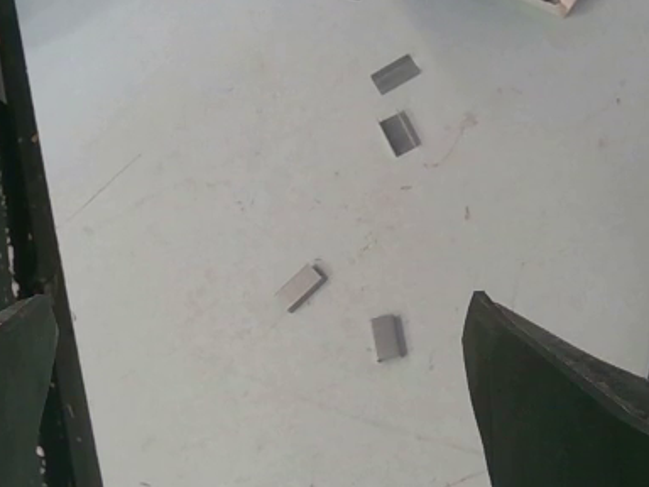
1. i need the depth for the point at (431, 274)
about 0.389 meters
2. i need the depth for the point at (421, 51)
about 0.441 meters
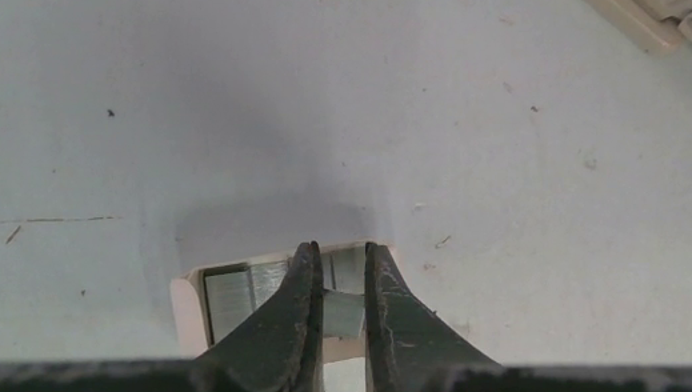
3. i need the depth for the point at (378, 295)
about 0.106 meters
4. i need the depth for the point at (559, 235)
about 0.186 meters
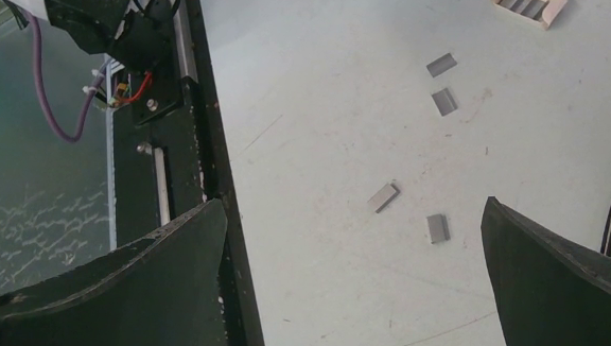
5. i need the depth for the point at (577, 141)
about 0.345 meters
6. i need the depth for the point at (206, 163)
about 0.522 meters
